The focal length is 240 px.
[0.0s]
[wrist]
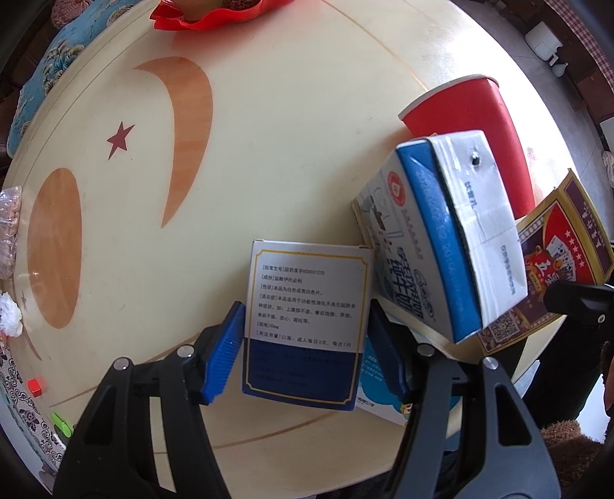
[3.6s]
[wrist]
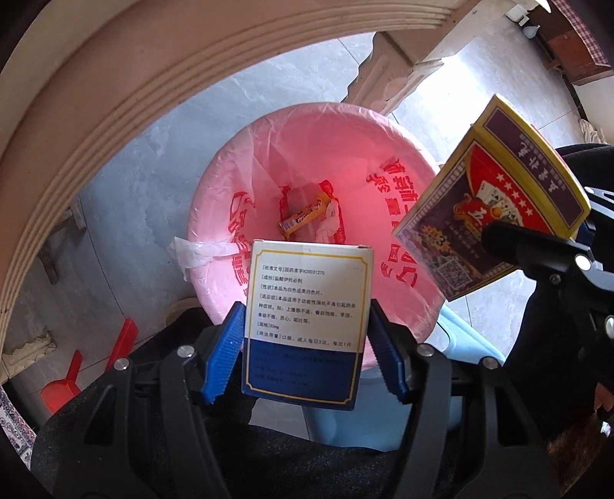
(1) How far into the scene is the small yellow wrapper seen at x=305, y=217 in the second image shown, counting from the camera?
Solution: Close to 426 millimeters.
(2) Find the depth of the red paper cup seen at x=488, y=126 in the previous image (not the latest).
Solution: Around 88 millimeters.
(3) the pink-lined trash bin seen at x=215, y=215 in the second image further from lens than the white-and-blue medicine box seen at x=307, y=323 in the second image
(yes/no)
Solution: Yes.
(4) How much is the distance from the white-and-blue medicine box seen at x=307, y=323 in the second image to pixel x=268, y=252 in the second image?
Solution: They're about 39 millimeters apart.
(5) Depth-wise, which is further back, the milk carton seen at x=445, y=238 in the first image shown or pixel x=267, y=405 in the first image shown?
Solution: Pixel x=267, y=405 in the first image shown is more distant.
